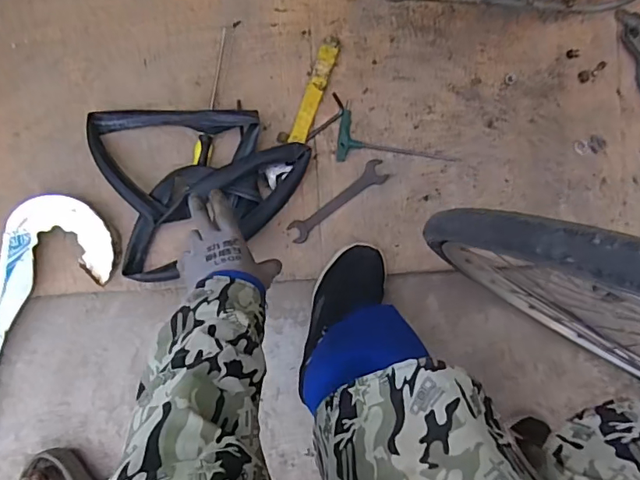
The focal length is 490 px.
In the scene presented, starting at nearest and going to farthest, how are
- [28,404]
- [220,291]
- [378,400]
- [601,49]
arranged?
[378,400]
[220,291]
[601,49]
[28,404]

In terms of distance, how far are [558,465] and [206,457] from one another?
0.903 ft

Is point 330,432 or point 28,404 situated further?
point 28,404

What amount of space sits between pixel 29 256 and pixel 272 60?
47.9 centimetres

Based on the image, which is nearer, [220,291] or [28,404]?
[220,291]

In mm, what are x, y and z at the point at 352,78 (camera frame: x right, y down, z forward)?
(50, -245, 758)

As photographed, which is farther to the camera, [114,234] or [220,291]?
[114,234]

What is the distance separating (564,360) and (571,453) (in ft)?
1.42

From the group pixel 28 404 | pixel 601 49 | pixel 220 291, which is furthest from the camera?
pixel 28 404

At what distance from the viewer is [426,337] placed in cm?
79.0

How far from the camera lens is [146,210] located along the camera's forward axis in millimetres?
740

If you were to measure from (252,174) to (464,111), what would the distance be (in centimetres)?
33.6

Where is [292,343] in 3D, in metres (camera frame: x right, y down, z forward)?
(-0.044, 0.168, 0.787)

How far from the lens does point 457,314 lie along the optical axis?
787 mm

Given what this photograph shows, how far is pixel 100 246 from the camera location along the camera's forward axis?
29.58 inches

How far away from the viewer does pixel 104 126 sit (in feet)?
2.49

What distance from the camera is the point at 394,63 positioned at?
75.4 centimetres

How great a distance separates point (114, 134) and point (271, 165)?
0.25 metres

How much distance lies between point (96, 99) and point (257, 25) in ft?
0.91

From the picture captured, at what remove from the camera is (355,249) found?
72.6 centimetres

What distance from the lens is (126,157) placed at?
76.6 cm

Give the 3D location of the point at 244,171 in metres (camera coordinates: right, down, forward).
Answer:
(-0.111, -0.100, 0.723)

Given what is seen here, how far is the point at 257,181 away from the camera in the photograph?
74.8 cm
